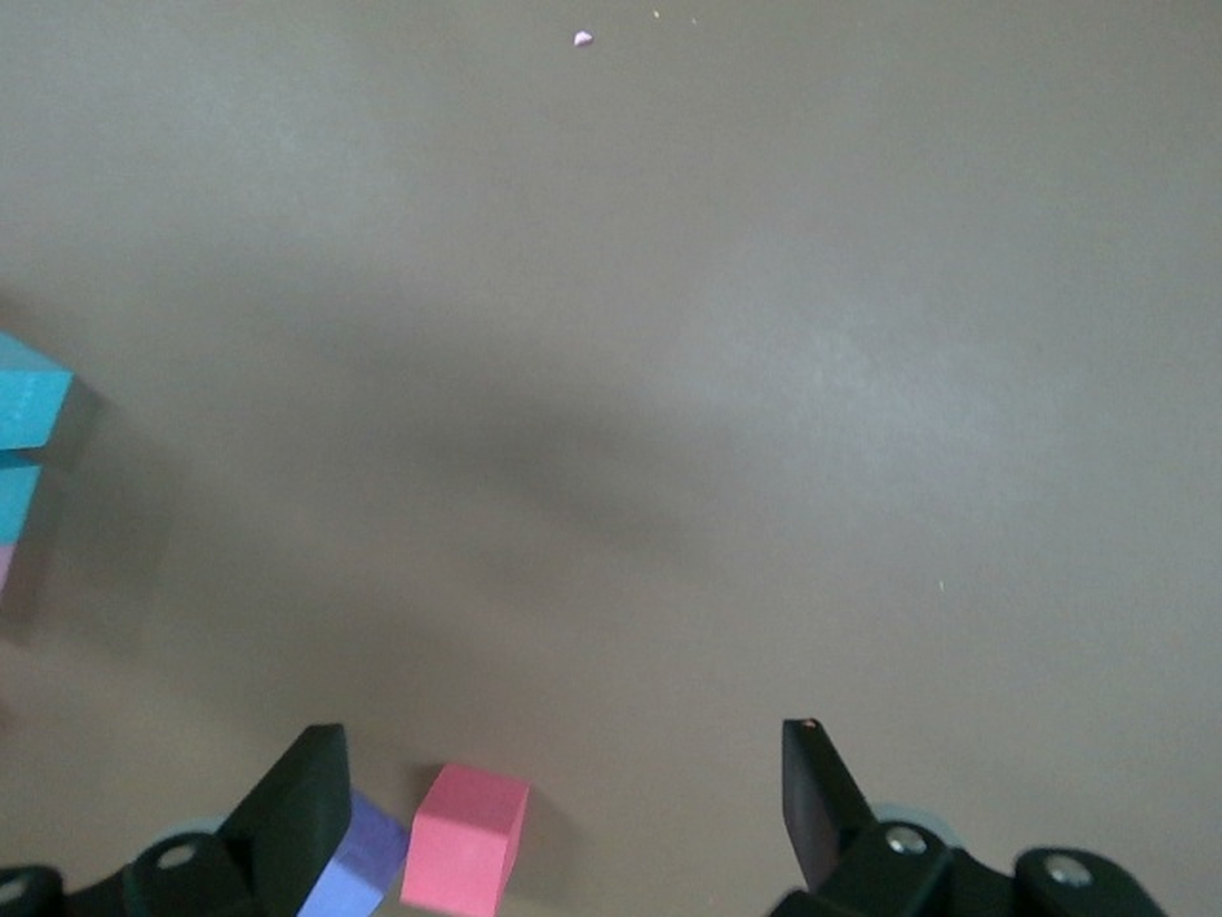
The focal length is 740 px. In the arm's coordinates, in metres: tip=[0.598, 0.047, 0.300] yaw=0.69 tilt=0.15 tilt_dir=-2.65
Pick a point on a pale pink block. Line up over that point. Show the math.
Pale pink block: at (472, 810)
Going straight down, the gripper lands at: (665, 515)
Offset right in the image ≈ -0.117 m
Offset up in the image ≈ -0.181 m
Image right, in the arm's axes = (cos(yaw), sin(yaw)) = (cos(0.69), sin(0.69)) = (0.771, 0.637)
Image up, in the arm's axes = (-sin(yaw), cos(yaw)) = (-0.637, 0.771)
Move = offset right × image right + offset up × image up = -0.117 × (0.771, 0.637) + (-0.181) × (-0.637, 0.771) = (0.025, -0.214) m
Goal = tip + move = (0.598, 0.047) + (0.025, -0.214) = (0.623, -0.167) m
Length of the move = √(0.025² + (-0.214)²) = 0.215 m
Lined up to begin with (within 0.02 m)? 0.215 ≥ 0.02, so no
